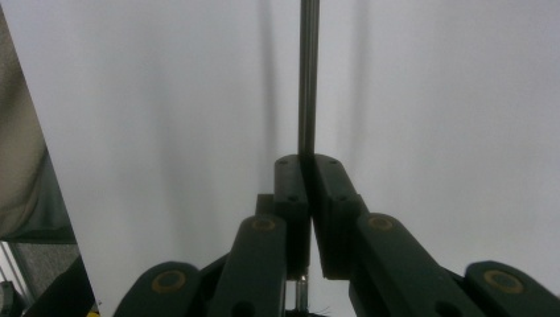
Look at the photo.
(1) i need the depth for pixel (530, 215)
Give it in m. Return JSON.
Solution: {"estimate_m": 0.18}
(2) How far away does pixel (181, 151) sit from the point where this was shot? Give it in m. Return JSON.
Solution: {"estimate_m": 0.16}
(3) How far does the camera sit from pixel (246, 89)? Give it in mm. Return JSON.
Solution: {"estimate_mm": 155}
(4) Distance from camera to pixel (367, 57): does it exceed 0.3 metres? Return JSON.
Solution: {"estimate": false}
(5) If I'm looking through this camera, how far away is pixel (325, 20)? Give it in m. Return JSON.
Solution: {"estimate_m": 0.14}
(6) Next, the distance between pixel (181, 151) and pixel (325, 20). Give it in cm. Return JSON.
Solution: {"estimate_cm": 10}
